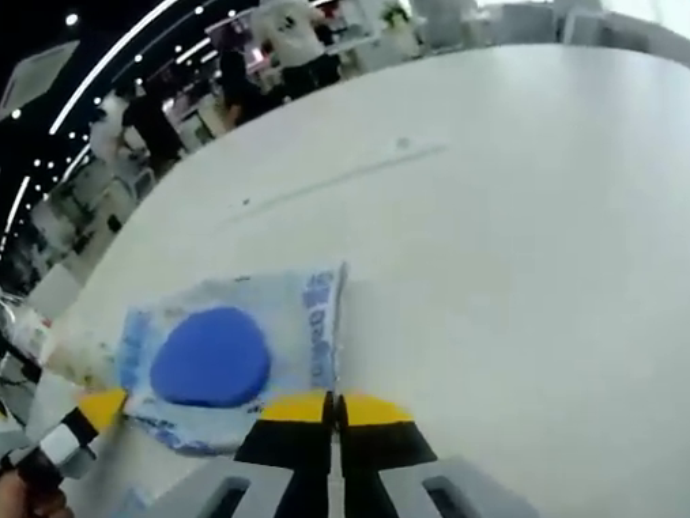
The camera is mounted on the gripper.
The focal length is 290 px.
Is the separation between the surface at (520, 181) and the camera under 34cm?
Yes
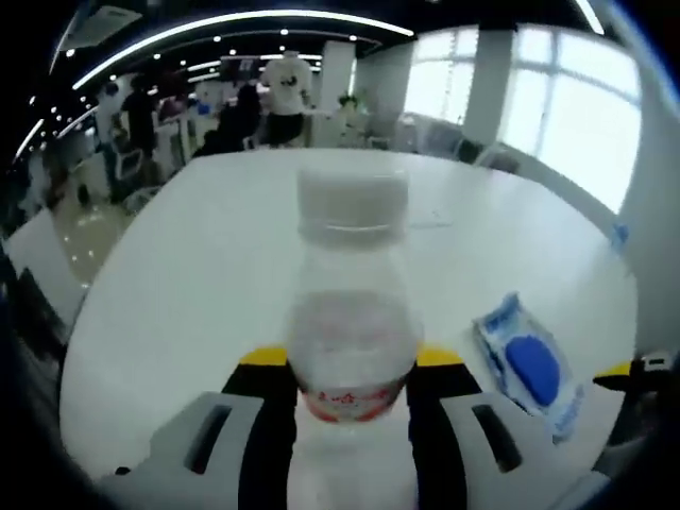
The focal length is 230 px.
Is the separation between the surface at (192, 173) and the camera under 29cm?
No
